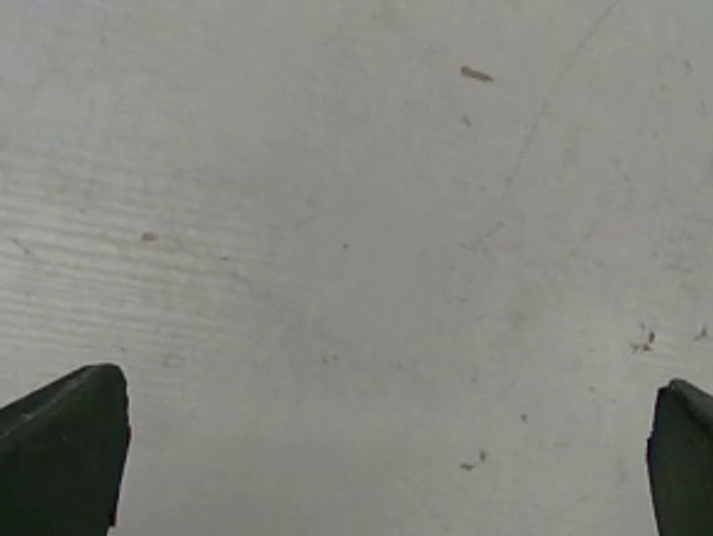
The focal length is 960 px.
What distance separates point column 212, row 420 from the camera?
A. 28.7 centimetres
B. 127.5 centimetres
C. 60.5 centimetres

A.

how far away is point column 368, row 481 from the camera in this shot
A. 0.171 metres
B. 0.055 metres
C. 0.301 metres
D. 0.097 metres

C.

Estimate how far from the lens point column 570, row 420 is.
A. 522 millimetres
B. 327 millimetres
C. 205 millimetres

B.

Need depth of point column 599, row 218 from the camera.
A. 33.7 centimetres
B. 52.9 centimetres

A.

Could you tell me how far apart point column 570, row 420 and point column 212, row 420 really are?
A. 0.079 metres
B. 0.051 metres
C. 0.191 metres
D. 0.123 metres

D.

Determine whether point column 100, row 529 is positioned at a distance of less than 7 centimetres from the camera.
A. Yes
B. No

B.

